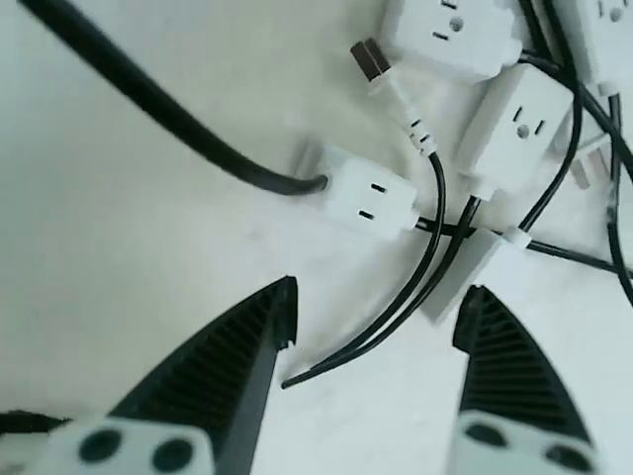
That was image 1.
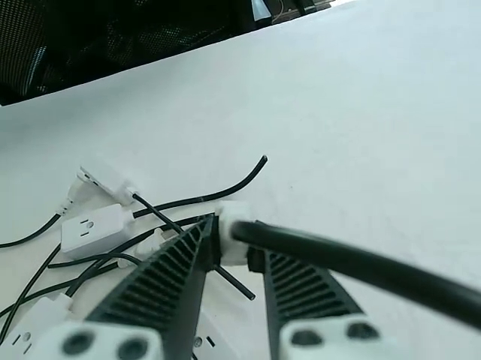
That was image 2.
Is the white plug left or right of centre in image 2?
Left
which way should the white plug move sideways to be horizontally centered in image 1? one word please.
Left
